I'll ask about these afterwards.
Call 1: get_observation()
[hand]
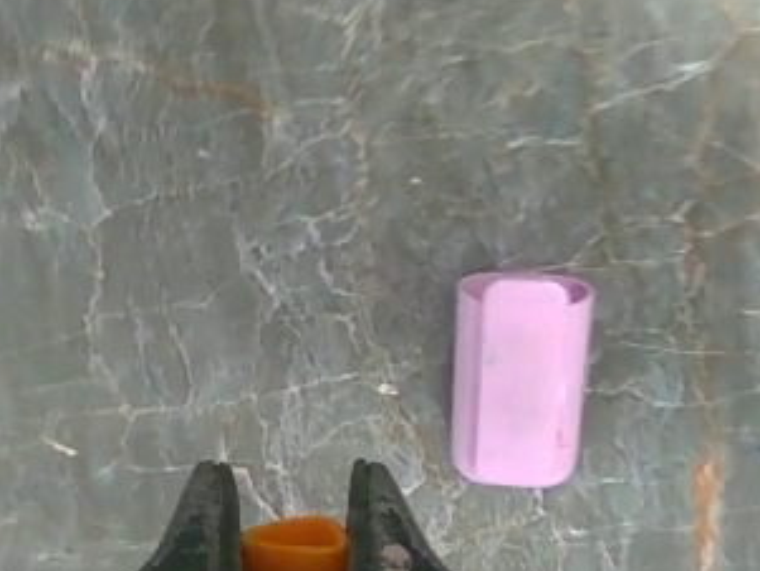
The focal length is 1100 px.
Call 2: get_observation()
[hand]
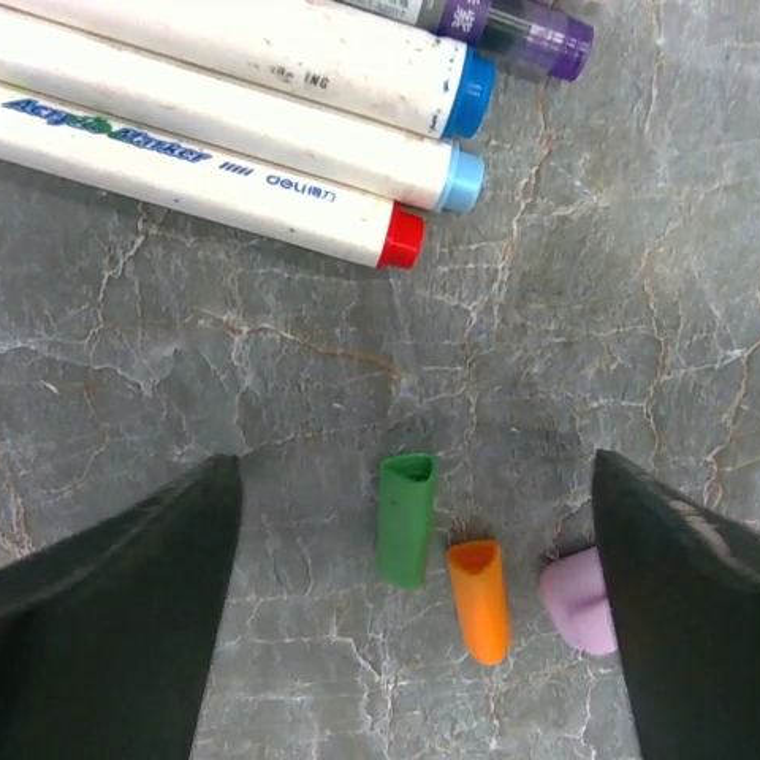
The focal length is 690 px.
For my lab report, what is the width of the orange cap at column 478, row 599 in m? Somewhere near 0.013 m.
